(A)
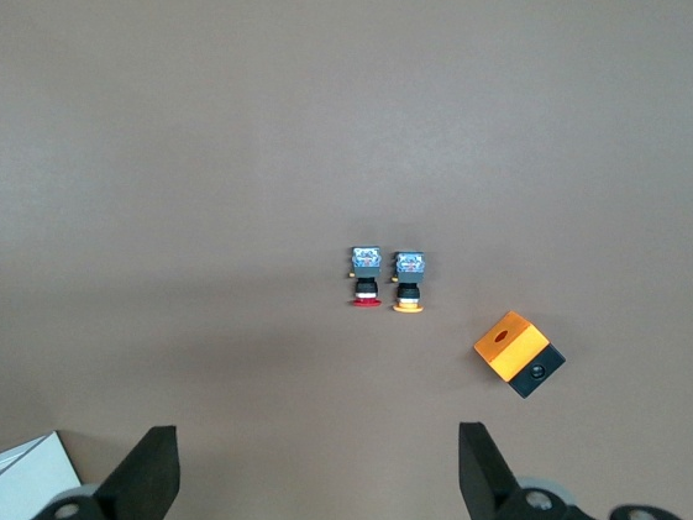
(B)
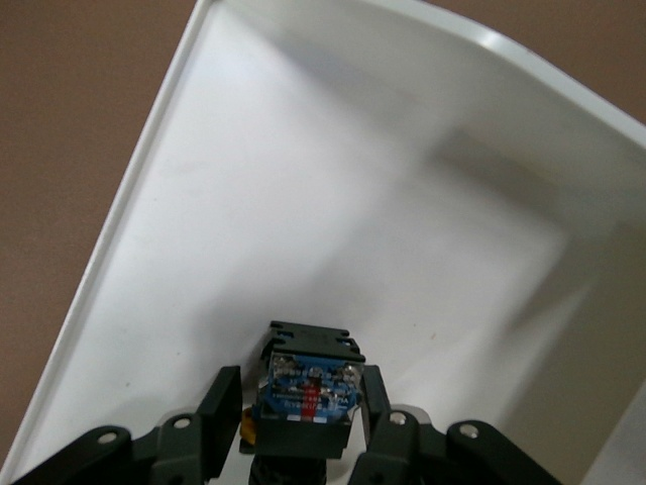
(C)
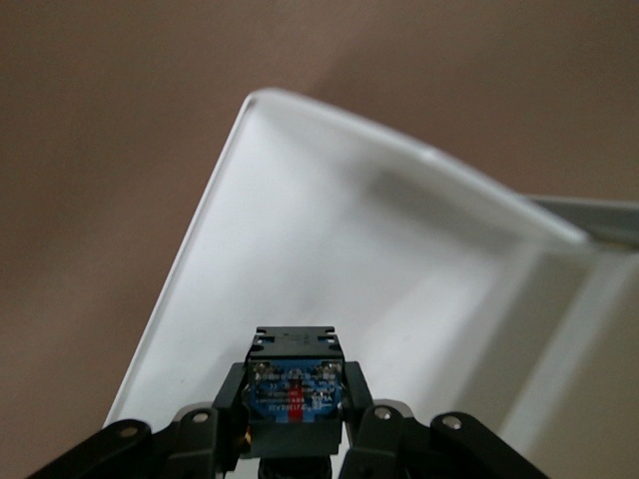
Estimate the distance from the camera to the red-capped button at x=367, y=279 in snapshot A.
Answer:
about 24.3 inches
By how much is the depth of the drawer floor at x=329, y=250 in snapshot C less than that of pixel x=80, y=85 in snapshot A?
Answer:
15.5 inches
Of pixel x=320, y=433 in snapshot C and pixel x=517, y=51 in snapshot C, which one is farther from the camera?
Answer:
pixel x=517, y=51 in snapshot C
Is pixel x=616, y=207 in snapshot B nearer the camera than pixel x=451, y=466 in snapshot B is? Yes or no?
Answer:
no
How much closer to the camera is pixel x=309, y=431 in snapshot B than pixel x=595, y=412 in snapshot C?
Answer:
2.6 inches
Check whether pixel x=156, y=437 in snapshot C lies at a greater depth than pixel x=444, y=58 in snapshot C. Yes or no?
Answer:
no
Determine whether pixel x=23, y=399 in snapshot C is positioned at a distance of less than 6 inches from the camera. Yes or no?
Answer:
no
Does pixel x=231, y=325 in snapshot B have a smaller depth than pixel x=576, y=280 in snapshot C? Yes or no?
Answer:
yes
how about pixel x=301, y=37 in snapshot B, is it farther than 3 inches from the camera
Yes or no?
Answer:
yes
